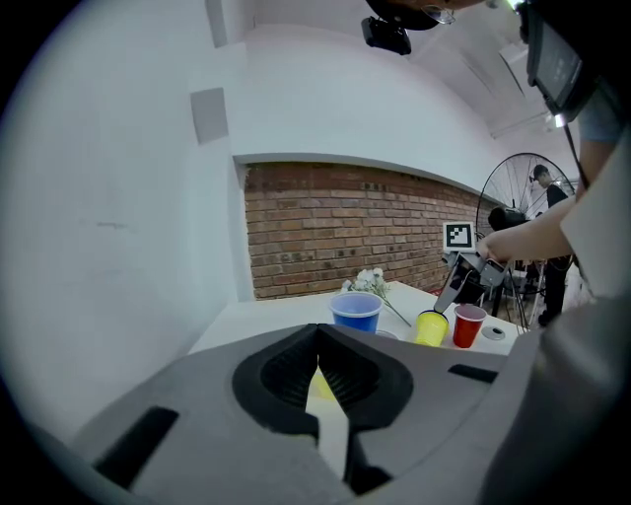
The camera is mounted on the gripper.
<question>At what distance from the camera does the point at x=289, y=176 appear? No need to be exact. Answer in a sentence.</question>
<answer>The point at x=289, y=176 appears at a camera distance of 30 inches.</answer>
<question>How far away does the point at x=398, y=330 sit from the point where this was shot? No need to be exact. Tell me briefly.</question>
<answer>The camera depth at the point at x=398, y=330 is 13 inches.</answer>
<question>I need the actual distance from the point at x=382, y=254 to the point at x=296, y=138, not the on-screen one. No need to be exact. Answer in a sentence.</question>
<answer>The distance from the point at x=382, y=254 to the point at x=296, y=138 is 33 inches.</answer>
<question>Need depth of the point at x=382, y=254 from the camera. No need to be exact. Answer in a sentence.</question>
<answer>The estimated depth of the point at x=382, y=254 from the camera is 37 inches.</answer>
<question>The point at x=429, y=262 vs the point at x=318, y=233, which is nearer the lens? Answer in a sentence.</question>
<answer>Looking at the point at x=429, y=262 and the point at x=318, y=233, what sits nearer the lens is the point at x=318, y=233.</answer>
<question>Depth estimate for the point at x=300, y=322, please. No need to be exact. Answer in a sentence.</question>
<answer>The point at x=300, y=322 has a depth from the camera of 16 inches.</answer>
